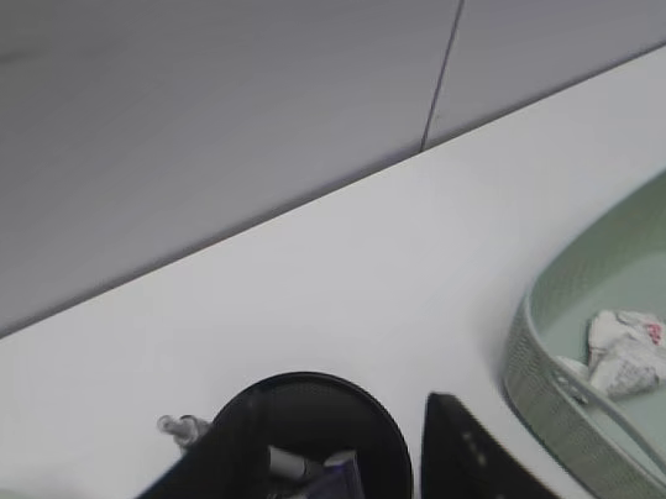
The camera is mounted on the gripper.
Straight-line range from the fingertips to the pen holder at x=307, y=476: 12.5 cm.
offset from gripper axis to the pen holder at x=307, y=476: 1.3 cm to the left; 8.5 cm down.
